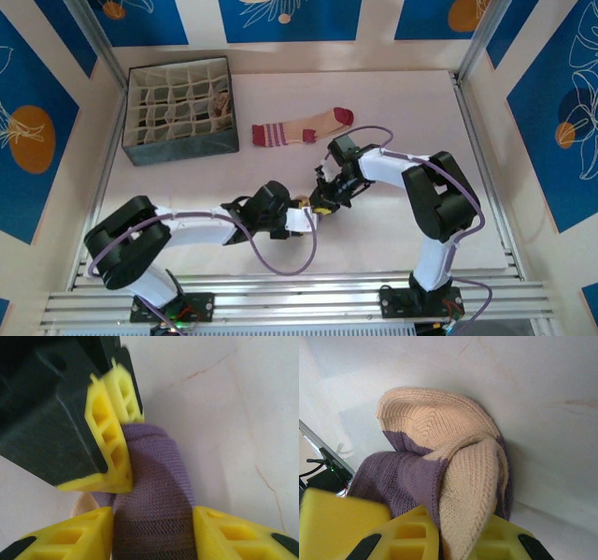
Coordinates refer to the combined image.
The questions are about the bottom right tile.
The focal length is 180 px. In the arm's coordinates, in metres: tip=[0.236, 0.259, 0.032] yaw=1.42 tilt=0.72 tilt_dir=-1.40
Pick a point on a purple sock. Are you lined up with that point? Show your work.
Purple sock: at (407, 475)
Going straight down, the gripper lands at: (475, 486)
Offset right in the image ≈ -0.024 m
Offset up in the image ≈ 0.014 m
Image right, in the arm's axes = (cos(yaw), sin(yaw)) = (cos(1.42), sin(1.42)) = (0.150, 0.989)
Image up, in the arm's axes = (-sin(yaw), cos(yaw)) = (-0.989, 0.150)
Move = offset right × image right + offset up × image up = -0.024 × (0.150, 0.989) + 0.014 × (-0.989, 0.150) = (-0.017, -0.022) m
Goal = tip + move = (0.236, 0.259) + (-0.017, -0.022) = (0.219, 0.237) m
Distance to move = √((-0.017)² + (-0.022)²) = 0.028 m
Lined up (within 0.02 m)? 0.028 ≥ 0.02, so no
